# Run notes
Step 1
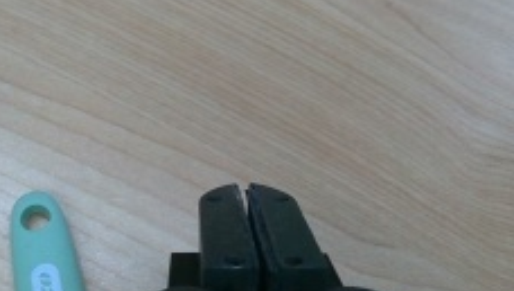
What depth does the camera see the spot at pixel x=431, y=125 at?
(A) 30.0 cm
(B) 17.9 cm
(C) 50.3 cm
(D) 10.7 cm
B
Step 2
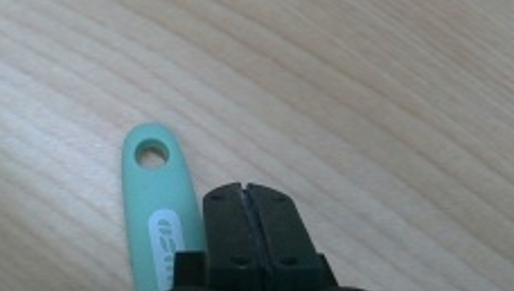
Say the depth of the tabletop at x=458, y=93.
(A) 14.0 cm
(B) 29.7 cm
A
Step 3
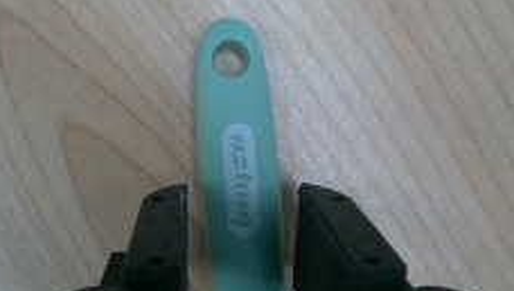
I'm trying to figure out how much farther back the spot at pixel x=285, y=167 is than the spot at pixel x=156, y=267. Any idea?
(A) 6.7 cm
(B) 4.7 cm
B
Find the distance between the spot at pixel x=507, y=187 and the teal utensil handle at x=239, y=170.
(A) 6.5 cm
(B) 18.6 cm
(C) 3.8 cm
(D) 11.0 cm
A
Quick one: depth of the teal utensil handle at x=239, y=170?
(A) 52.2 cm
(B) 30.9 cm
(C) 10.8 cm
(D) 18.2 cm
C
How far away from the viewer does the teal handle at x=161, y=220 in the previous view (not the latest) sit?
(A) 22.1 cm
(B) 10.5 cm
B
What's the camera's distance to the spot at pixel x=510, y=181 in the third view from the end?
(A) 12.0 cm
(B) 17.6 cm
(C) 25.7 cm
B
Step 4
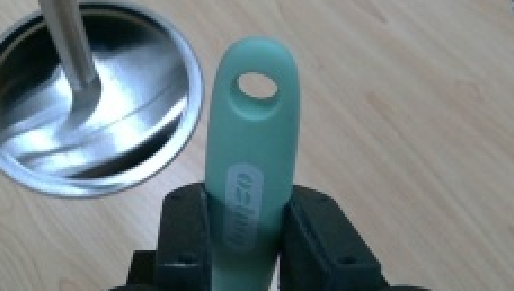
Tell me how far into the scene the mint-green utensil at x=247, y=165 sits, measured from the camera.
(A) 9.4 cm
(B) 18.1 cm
A
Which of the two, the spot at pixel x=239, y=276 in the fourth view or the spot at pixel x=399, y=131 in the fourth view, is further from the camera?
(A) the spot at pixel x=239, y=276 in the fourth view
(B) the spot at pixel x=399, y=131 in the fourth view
B
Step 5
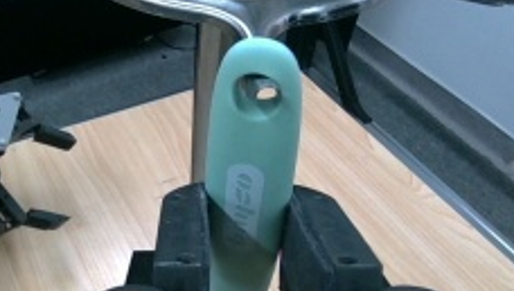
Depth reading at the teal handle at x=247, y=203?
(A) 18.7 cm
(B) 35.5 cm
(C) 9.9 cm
C
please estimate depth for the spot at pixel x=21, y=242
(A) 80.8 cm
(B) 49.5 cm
B
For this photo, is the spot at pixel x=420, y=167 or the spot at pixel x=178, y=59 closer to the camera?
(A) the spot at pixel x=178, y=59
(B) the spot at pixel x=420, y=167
B
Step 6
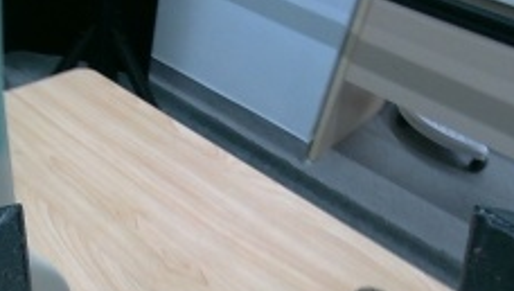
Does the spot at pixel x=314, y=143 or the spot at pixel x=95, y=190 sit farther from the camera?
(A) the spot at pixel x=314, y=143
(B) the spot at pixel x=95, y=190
A
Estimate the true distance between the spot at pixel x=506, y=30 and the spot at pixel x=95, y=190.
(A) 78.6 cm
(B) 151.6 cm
A
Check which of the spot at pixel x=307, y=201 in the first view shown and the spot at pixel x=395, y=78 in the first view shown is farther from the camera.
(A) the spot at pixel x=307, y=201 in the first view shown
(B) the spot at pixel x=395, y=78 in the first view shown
B
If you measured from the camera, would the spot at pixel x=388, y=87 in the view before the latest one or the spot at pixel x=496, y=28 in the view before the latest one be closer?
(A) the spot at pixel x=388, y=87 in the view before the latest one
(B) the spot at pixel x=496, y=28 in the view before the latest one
B
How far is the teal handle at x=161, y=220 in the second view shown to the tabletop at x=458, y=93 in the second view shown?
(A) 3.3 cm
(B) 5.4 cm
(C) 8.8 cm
C
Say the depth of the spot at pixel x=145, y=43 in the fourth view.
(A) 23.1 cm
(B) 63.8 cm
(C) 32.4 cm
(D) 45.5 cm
C
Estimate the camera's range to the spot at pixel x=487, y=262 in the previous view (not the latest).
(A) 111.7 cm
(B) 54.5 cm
B
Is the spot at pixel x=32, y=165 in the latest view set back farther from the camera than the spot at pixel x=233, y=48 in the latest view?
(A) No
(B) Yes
A
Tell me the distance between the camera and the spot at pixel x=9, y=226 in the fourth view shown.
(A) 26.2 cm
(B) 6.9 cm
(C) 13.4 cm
A
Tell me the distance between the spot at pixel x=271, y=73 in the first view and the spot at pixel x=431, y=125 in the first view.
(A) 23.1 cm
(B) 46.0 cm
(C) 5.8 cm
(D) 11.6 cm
C
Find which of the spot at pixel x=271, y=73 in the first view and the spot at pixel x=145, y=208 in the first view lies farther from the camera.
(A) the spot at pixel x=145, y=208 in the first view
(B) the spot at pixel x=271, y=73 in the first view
B
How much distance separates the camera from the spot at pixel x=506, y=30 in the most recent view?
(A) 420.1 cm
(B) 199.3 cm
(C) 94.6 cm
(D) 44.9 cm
C
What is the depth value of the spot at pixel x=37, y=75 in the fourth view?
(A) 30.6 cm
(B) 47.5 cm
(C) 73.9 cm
A
